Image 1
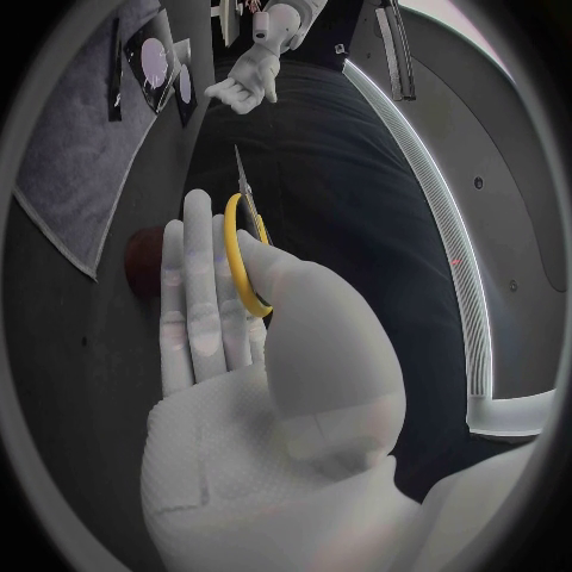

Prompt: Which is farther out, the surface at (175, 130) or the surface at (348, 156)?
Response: The surface at (348, 156) is deeper.

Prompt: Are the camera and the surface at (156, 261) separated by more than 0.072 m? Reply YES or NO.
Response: YES

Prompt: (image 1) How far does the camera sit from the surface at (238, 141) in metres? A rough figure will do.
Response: About 0.78 m from the camera.

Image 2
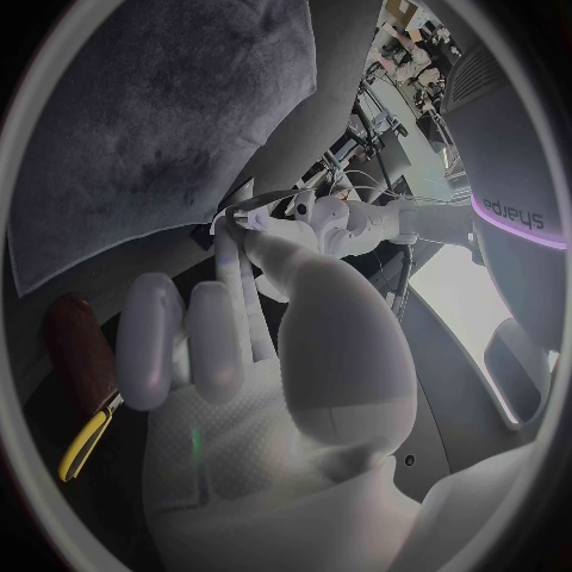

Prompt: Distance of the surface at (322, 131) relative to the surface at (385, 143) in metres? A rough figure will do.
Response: 1.24 m

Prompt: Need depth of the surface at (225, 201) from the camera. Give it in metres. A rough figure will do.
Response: Close to 0.31 m.

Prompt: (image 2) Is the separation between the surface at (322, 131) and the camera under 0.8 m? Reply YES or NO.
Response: YES

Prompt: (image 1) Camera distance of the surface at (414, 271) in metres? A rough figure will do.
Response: The camera is 0.81 m from the surface at (414, 271).

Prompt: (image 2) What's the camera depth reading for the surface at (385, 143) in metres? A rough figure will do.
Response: 1.05 m or so.

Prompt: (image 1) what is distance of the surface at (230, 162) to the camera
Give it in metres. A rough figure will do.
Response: Somewhere near 0.73 m.

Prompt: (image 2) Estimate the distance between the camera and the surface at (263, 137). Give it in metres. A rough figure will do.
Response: I'd say 0.23 m.

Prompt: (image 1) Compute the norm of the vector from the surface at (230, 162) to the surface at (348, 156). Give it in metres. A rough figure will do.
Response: That's roughly 0.79 m.

